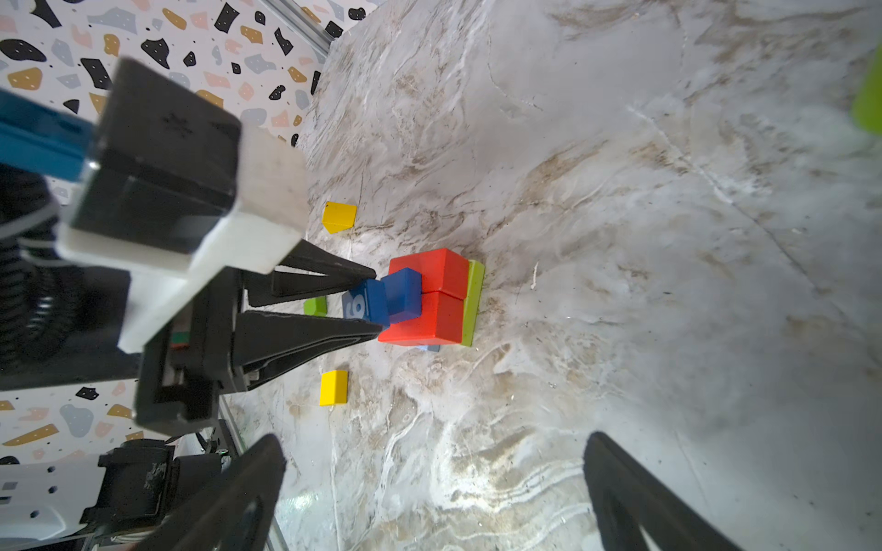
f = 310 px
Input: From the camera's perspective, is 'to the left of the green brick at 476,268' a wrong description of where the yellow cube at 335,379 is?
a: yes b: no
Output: b
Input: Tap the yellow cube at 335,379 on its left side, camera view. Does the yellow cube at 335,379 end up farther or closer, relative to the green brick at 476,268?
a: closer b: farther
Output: a
